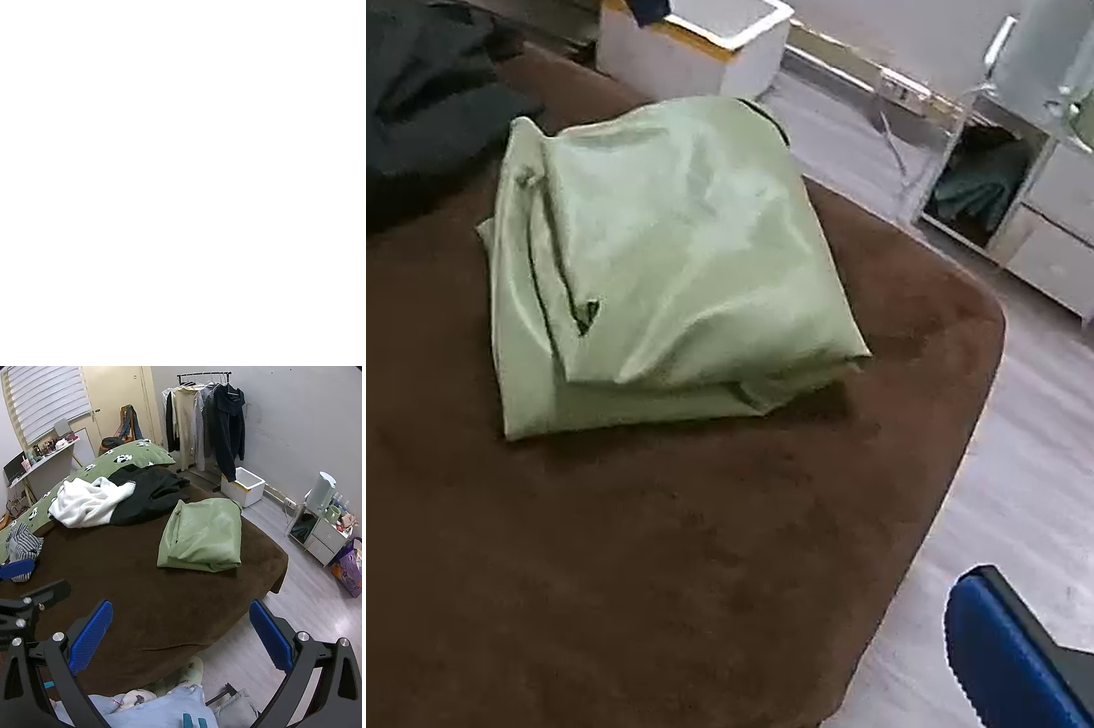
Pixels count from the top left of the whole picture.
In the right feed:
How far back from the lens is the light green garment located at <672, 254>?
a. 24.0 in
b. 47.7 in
a
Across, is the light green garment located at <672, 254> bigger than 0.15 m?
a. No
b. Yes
b
